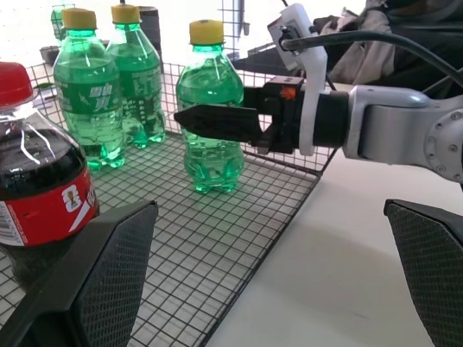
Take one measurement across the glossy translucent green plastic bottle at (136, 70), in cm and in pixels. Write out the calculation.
Real size ≈ 15.7 cm
Edges: (123, 4), (151, 143)
Size in pixels = sqrt((151 - 123)^2 + (143 - 4)^2) = 142 px
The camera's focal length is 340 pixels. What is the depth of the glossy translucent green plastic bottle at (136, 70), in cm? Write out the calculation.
Distance = focal length * real size / size in pixels = 340 * 15.7 / 142 = 37.6 cm
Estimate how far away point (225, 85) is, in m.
0.275
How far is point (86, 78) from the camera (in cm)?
31.1
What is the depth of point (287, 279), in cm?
25.9
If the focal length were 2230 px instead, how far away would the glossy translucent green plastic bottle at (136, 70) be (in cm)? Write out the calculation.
Distance = focal length * real size / size in pixels = 2230 * 15.7 / 142 = 246.6 cm
